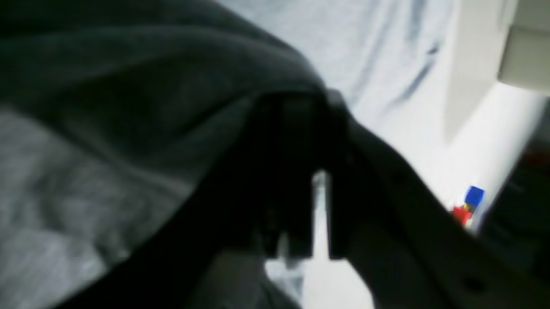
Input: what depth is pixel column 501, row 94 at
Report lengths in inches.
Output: 27.5in.
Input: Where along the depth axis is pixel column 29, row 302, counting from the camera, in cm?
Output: 15.0cm.
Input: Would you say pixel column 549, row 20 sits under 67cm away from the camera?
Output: Yep.
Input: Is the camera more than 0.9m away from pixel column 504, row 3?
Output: Nope.
